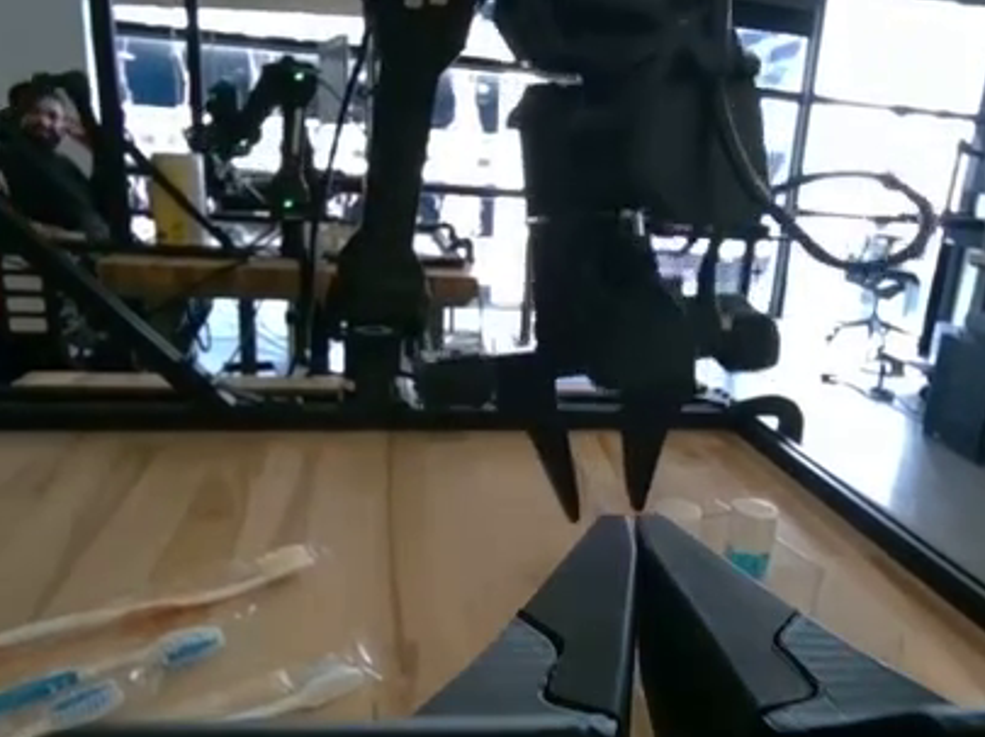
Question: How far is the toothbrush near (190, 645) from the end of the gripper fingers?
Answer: Looks like 36.1 centimeters.

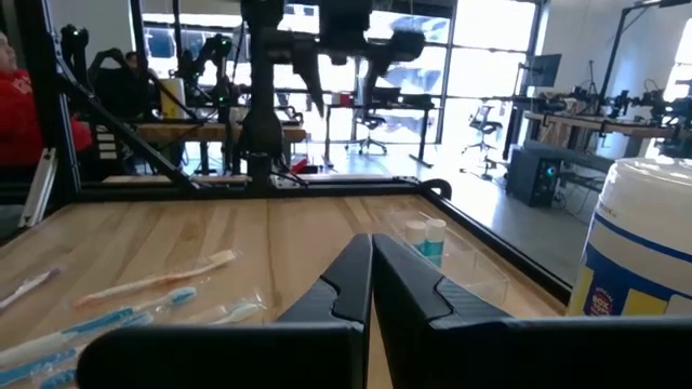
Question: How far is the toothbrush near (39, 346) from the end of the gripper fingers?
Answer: Looks like 37.0 centimeters.

